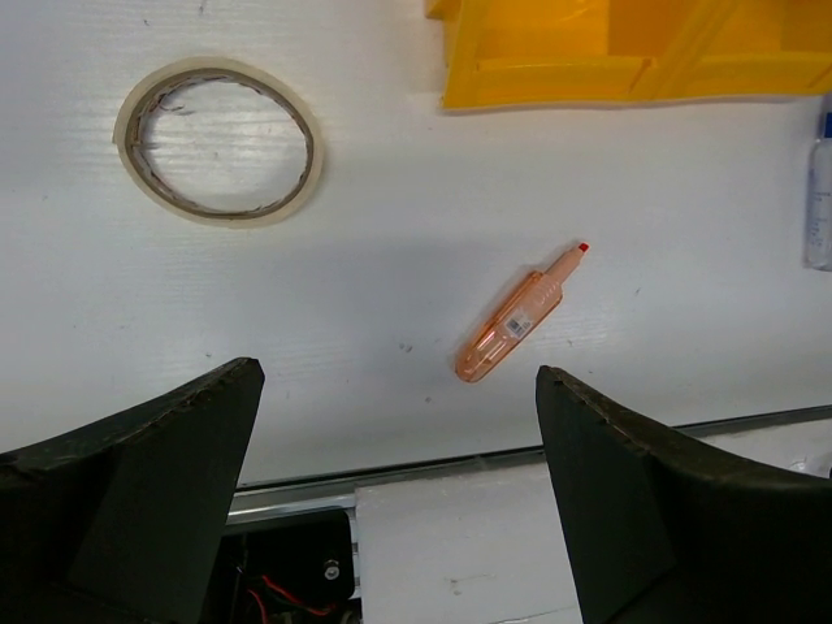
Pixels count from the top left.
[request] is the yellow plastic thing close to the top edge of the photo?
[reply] yes, it is
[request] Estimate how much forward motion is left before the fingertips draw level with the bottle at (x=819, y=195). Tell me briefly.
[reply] The bottle at (x=819, y=195): 20.5 cm.
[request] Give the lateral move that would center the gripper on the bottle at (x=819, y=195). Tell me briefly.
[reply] 28.2 cm to the right, roughly.
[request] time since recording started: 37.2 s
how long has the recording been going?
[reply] 37.2 seconds
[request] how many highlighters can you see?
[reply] there is one highlighter.
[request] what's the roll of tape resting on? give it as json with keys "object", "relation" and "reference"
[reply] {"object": "roll of tape", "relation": "on", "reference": "white table"}
